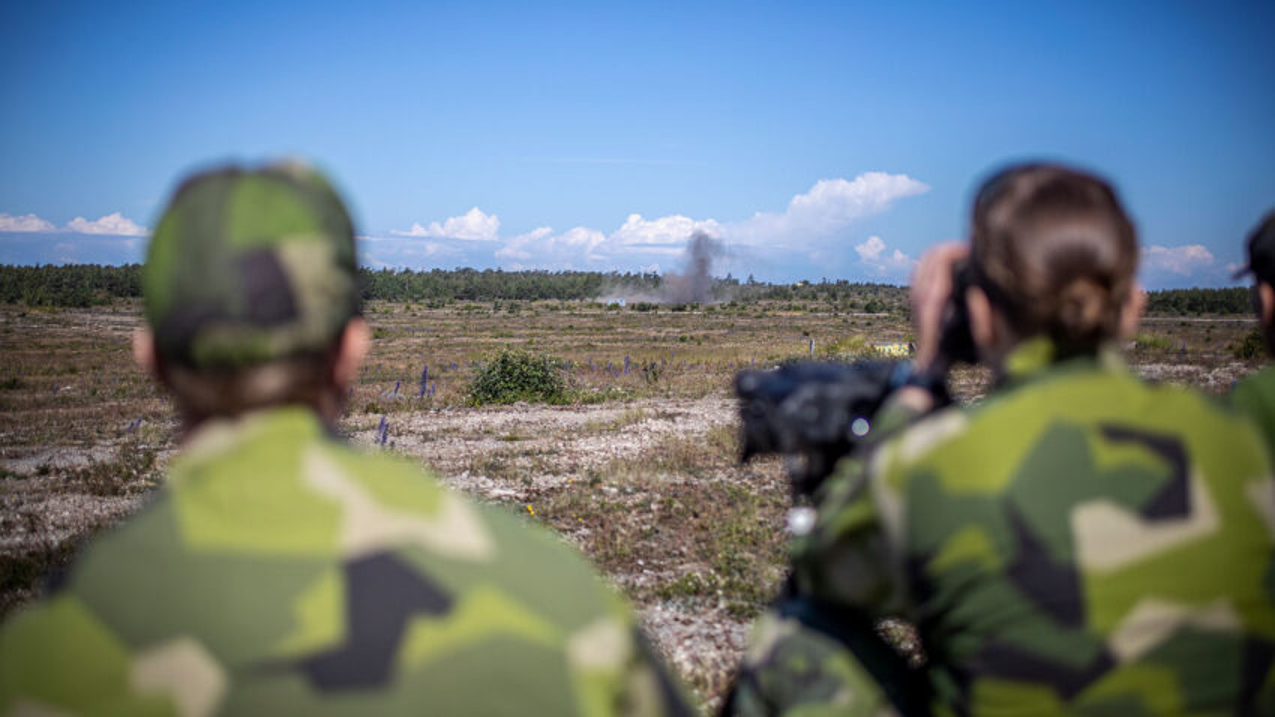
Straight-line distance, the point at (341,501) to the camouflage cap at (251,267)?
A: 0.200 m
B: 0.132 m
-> A
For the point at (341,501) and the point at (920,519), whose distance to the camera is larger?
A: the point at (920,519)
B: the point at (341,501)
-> A
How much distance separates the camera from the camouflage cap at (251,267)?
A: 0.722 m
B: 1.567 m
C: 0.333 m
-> A
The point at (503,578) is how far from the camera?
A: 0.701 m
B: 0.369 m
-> A
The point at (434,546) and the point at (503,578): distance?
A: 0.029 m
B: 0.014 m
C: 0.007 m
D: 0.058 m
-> D
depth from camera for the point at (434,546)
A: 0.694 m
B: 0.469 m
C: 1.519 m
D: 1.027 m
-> A
